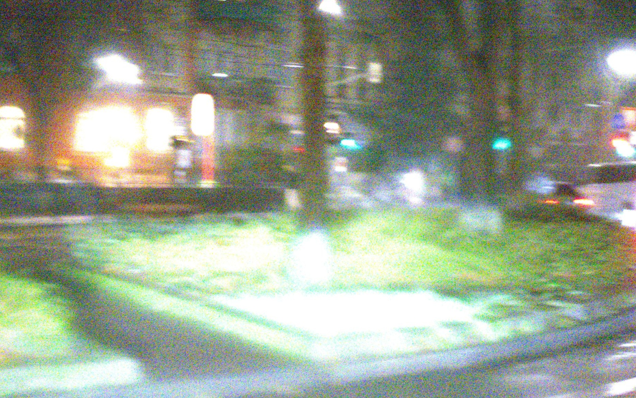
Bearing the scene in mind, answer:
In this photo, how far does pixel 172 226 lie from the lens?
15838mm

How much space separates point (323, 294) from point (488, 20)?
6.98 m

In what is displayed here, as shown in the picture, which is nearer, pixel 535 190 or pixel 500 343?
pixel 500 343

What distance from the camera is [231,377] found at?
849 cm

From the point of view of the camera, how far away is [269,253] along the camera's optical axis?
46.0 feet

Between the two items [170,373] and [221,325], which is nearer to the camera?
[170,373]

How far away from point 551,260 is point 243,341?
21.1 ft

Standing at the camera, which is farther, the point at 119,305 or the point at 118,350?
the point at 119,305

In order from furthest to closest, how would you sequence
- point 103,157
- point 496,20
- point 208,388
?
point 103,157, point 496,20, point 208,388

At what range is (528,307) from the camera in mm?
11683

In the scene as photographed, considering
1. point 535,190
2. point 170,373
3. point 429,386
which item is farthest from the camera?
point 535,190

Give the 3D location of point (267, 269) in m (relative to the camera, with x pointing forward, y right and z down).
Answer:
(13.40, -0.57, 0.80)

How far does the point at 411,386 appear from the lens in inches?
358

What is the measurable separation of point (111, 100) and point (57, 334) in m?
52.4

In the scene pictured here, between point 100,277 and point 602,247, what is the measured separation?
25.1 feet

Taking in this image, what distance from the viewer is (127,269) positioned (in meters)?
13.8

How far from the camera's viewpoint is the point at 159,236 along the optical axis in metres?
14.7

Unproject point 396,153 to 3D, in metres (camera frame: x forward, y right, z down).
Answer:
(69.35, 4.59, -2.67)

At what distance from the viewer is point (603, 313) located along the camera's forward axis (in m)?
12.1

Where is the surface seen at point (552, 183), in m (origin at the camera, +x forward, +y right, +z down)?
(29.67, 5.86, -0.39)

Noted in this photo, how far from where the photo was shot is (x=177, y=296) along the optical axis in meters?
12.0

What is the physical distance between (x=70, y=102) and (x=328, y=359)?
1938 inches

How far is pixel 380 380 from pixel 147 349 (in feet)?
6.42
